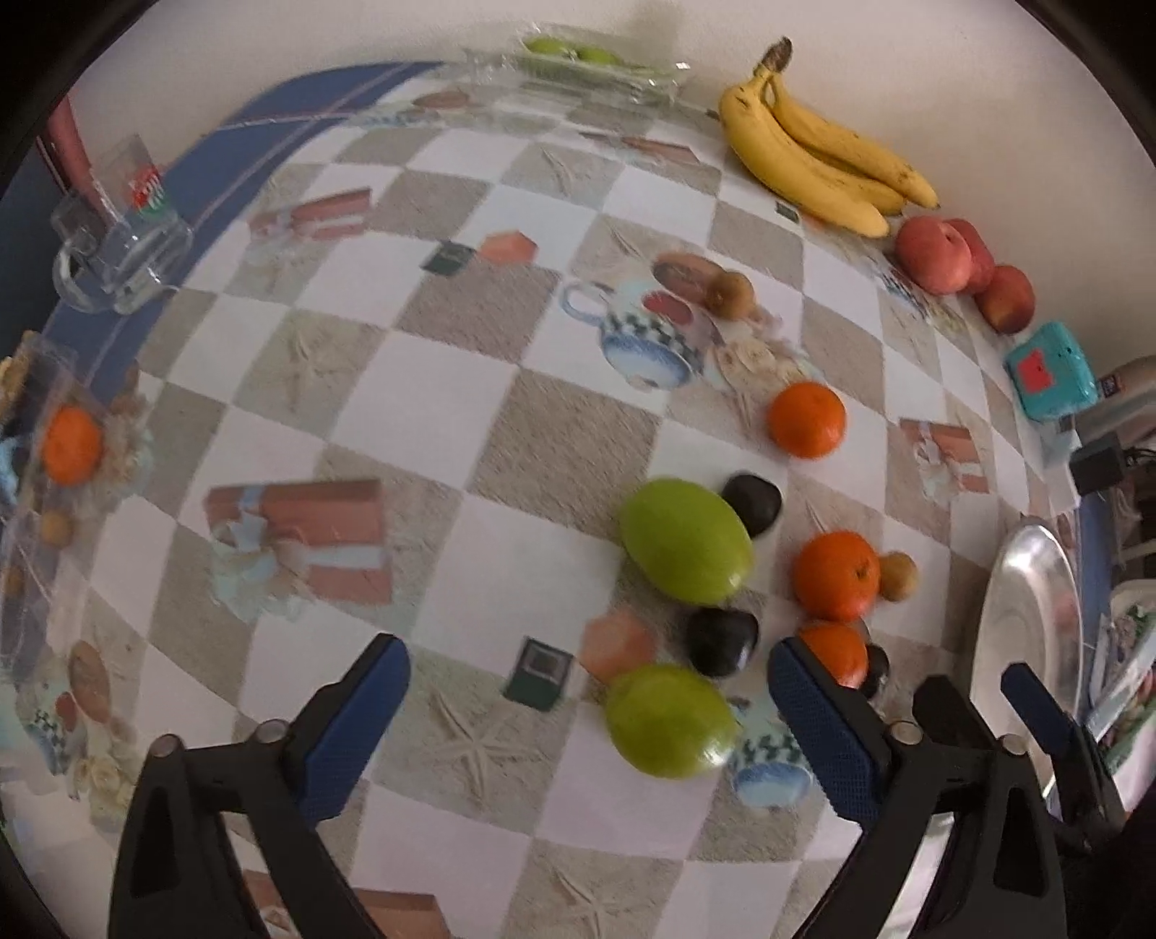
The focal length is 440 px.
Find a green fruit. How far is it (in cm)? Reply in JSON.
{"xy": [684, 536], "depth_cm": 14.2}
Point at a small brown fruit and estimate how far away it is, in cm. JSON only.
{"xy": [896, 568], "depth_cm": 17.0}
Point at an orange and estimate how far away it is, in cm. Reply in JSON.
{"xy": [808, 415], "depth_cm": 17.1}
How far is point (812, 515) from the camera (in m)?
0.190
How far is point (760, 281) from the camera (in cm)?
22.2
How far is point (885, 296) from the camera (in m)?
0.245
